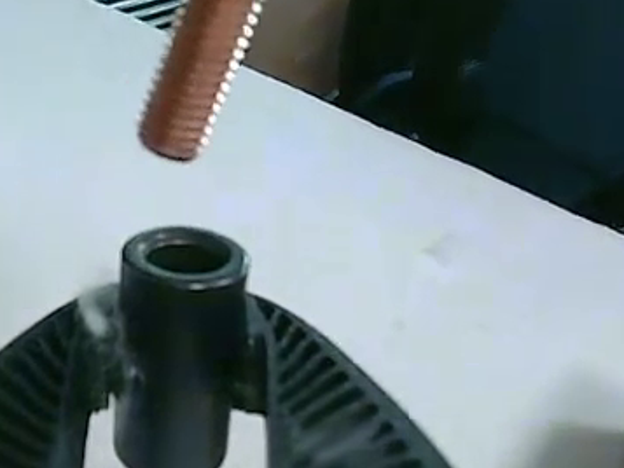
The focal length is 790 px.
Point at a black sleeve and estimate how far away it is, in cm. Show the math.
Pixel: (184, 390)
Endpoints: (122, 354), (245, 358)
Size in the image = sqrt((245 - 122)^2 + (358 - 354)^2) = 123 px
Actual size ≈ 1.9 cm
Distance from the camera = focal length * actual size / size in the image = 790 * 1.9 / 123 = 12.2 cm
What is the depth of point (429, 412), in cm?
28.0
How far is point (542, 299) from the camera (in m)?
0.344
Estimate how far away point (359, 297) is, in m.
0.328
